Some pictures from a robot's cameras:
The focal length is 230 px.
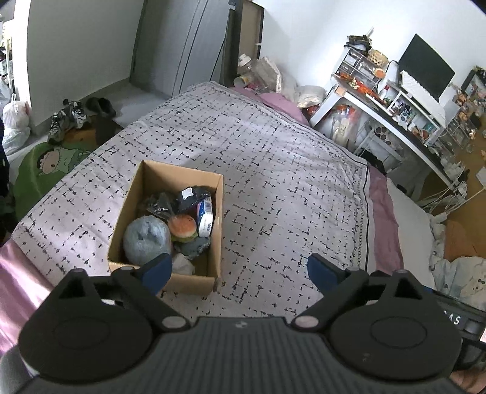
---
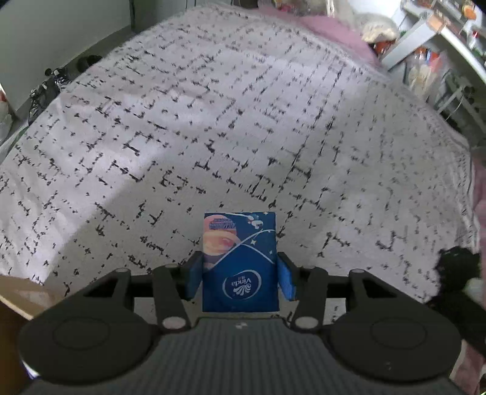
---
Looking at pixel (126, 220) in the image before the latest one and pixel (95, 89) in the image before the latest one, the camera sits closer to pixel (126, 220) in the image before the latest one.
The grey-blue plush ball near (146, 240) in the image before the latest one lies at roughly 30.7 centimetres from the camera.
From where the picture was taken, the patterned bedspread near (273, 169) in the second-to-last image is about 59.0 centimetres away.
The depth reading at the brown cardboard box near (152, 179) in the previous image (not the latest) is 39.5 centimetres.
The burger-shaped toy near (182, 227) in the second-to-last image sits 36.7 centimetres from the camera.
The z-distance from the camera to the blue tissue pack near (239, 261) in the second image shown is 13.0 centimetres.
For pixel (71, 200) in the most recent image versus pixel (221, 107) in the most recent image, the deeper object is pixel (221, 107) in the most recent image.
